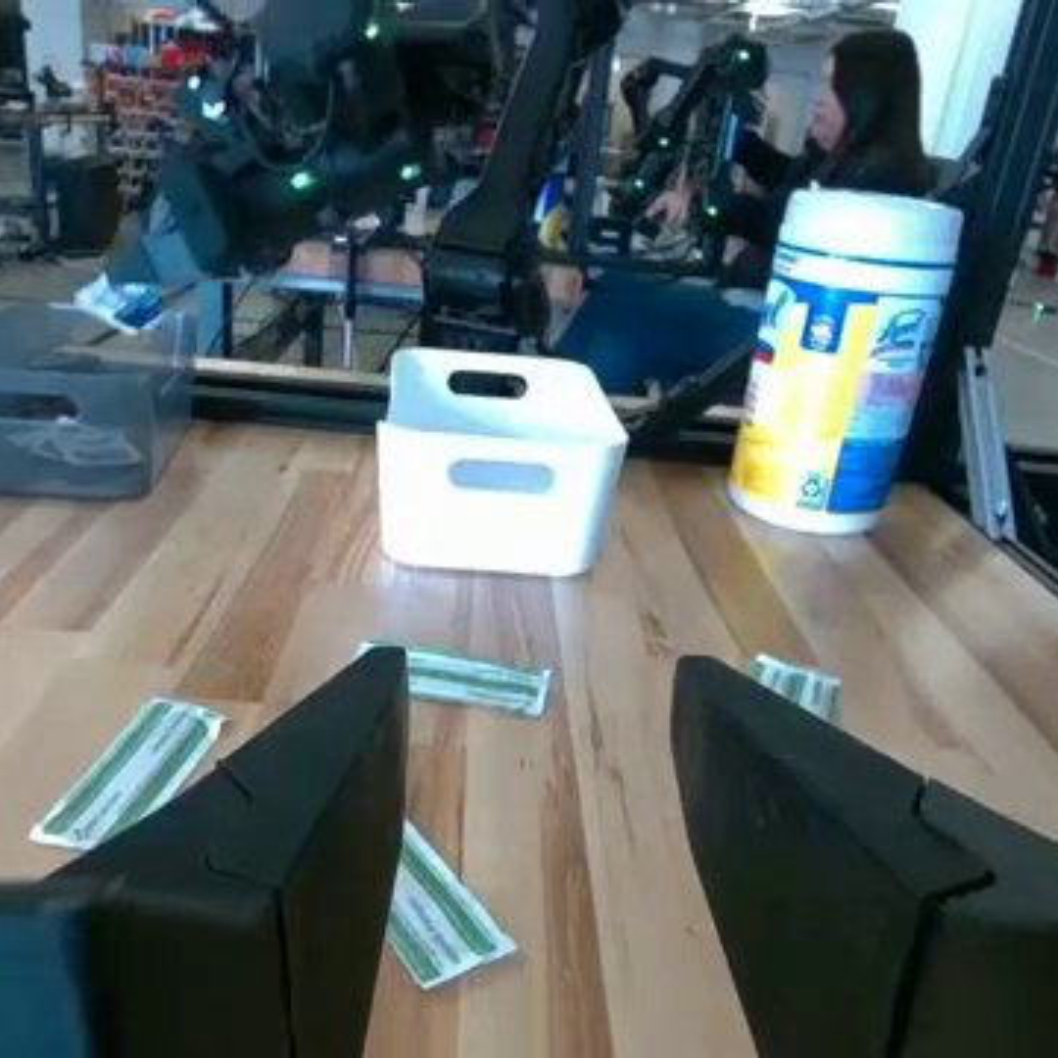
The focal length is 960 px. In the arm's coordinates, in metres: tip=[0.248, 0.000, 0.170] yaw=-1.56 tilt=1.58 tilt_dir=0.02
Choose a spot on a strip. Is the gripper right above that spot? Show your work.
Strip: at (151, 759)
Going straight down, the gripper lands: below the image
Offset right in the image ≈ -0.125 m
Offset up in the image ≈ 0.222 m
Image right, in the arm's axes = (cos(yaw), sin(yaw)) = (cos(-1.56), sin(-1.56)) = (0.011, -1.000)
Image up, in the arm's axes = (-sin(yaw), cos(yaw)) = (1.000, 0.011)
Move = offset right · image right + offset up · image up = -0.125 · (0.011, -1.000) + 0.222 · (1.000, 0.011) = (0.221, 0.127) m
Target = tip + move = (0.248, 0.000) + (0.221, 0.127) = (0.469, 0.127) m
Length of the move = √(0.221² + 0.127²) = 0.255 m
Lined up (within 0.02 m)? 0.255 ≥ 0.02, so no
